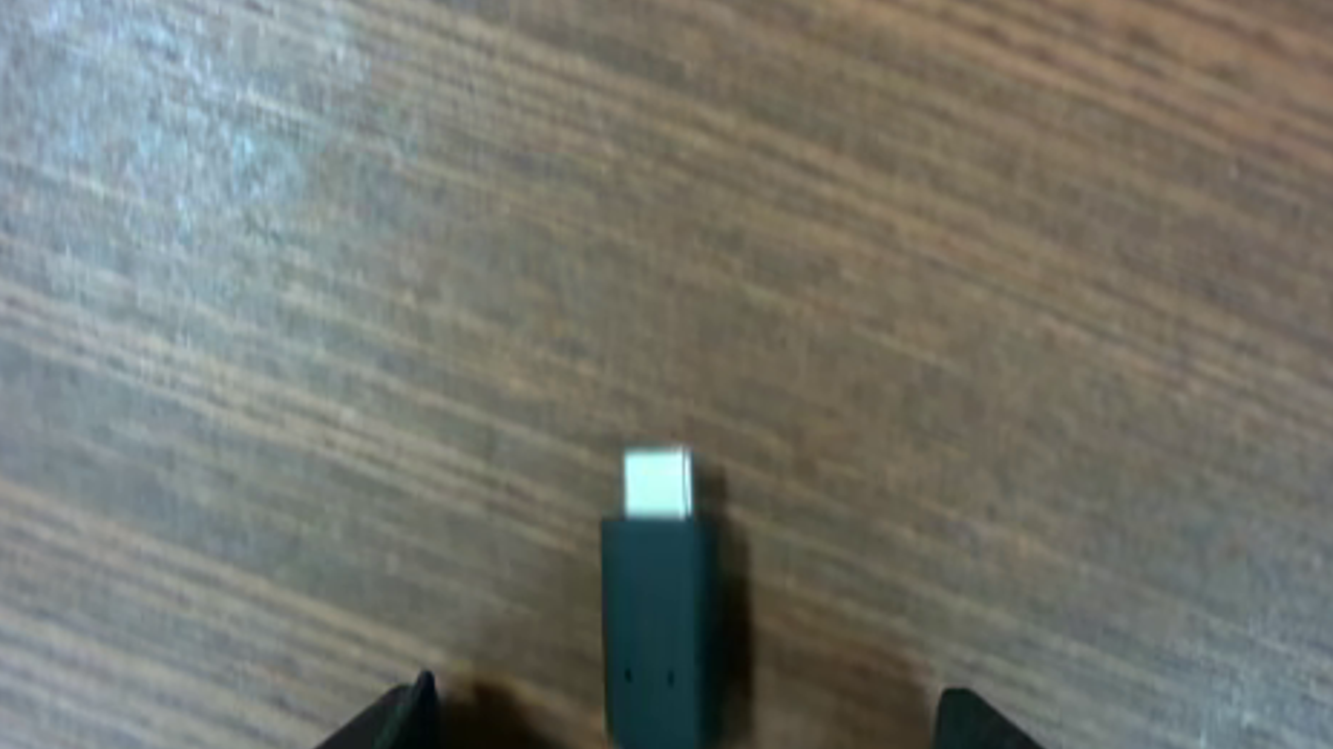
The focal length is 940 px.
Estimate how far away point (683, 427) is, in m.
0.101
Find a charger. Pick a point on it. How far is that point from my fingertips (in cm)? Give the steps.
Where the fingertips would meet: pixel (682, 735), depth ≈ 9.5 cm
Charger: pixel (657, 609), depth ≈ 9.4 cm
Forward = object depth − fingertip depth = 9.4 − 9.5 = -0.1 cm
Right of the fingertips ≈ -0.2 cm
Down from the fingertips ≈ -1.3 cm
Total distance = √(forward² + right² + down²) = √((-0.1)² + (-0.2)² + (-1.3)²) = 1.3 cm
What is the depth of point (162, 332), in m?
0.101
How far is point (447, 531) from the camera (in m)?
0.101
